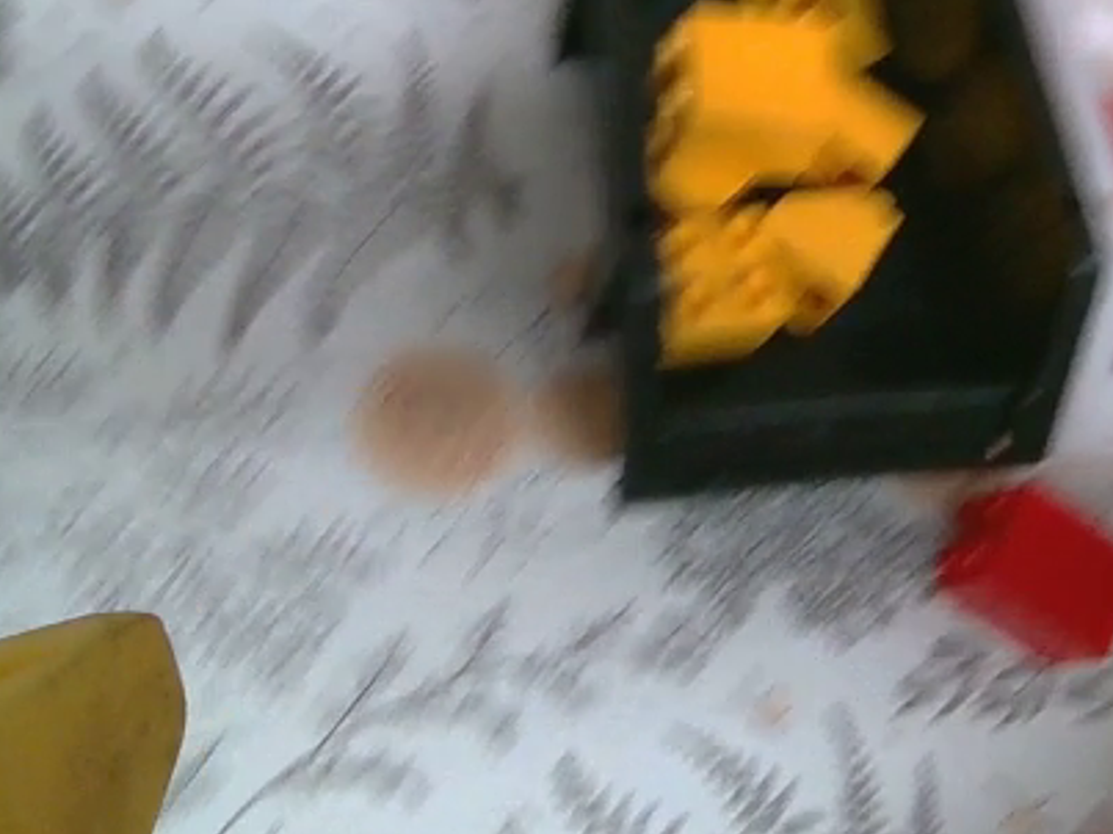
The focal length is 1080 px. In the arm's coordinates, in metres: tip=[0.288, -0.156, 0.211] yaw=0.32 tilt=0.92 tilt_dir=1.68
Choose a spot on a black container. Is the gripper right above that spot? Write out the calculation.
Black container: at (987, 357)
Going straight down, the gripper lands at: (506, 725)
Gap right in the picture ≈ 0.125 m
Gap up in the picture ≈ 0.094 m
Picture right, in the arm's axes = (cos(yaw), sin(yaw)) = (cos(0.32), sin(0.32)) = (0.949, 0.315)
Picture up, in the arm's axes = (-sin(yaw), cos(yaw)) = (-0.315, 0.949)
Move = gap right · picture right + gap up · picture up = 0.125 · (0.949, 0.315) + 0.094 · (-0.315, 0.949) = (0.089, 0.129) m
Target = tip + move = (0.288, -0.156) + (0.089, 0.129) = (0.377, -0.027) m
Length of the move = √(0.089² + 0.129²) = 0.157 m
Lined up (within 0.02 m)? 0.157 ≥ 0.02, so no
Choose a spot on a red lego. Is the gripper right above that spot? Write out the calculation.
Red lego: at (1028, 561)
Going straight down, the gripper lands at: (506, 725)
Gap right in the picture ≈ 0.130 m
Gap up in the picture ≈ 0.038 m
Picture right, in the arm's axes = (cos(yaw), sin(yaw)) = (cos(0.32), sin(0.32)) = (0.949, 0.315)
Picture up, in the arm's axes = (-sin(yaw), cos(yaw)) = (-0.315, 0.949)
Move = gap right · picture right + gap up · picture up = 0.130 · (0.949, 0.315) + 0.038 · (-0.315, 0.949) = (0.111, 0.077) m
Target = tip + move = (0.288, -0.156) + (0.111, 0.077) = (0.399, -0.079) m
Length of the move = √(0.111² + 0.077²) = 0.135 m
Lined up (within 0.02 m)? 0.135 ≥ 0.02, so no
